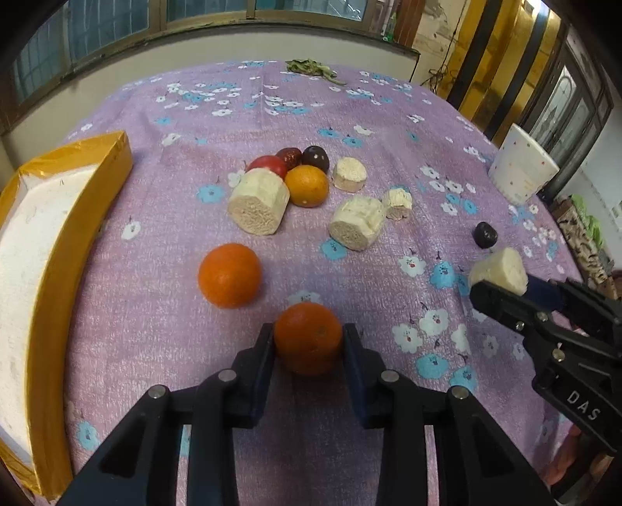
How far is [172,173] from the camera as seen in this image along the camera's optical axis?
0.179m

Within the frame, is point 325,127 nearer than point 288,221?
No

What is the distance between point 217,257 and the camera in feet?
0.372

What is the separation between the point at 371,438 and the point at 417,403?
0.208ft

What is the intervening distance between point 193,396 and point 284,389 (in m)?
0.054

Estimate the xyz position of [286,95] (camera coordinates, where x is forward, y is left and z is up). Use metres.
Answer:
(0.295, 0.031, 0.264)

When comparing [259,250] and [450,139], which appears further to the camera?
[450,139]

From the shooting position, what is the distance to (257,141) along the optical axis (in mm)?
212

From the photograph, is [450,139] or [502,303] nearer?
[502,303]

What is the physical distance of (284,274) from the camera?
0.474 ft

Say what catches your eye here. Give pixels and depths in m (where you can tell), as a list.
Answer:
- orange (308, 338): 0.098 m
- purple cloth (350, 128): 0.252 m
- yellow tray (66, 218)

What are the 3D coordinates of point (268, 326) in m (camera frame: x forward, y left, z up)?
(0.111, 0.019, -0.028)

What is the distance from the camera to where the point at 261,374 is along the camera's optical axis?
8.1 cm

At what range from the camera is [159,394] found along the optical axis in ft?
0.202

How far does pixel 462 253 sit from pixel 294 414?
18.3 cm

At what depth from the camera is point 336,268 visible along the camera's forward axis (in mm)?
152

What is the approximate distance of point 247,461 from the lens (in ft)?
0.289

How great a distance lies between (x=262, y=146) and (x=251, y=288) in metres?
0.157
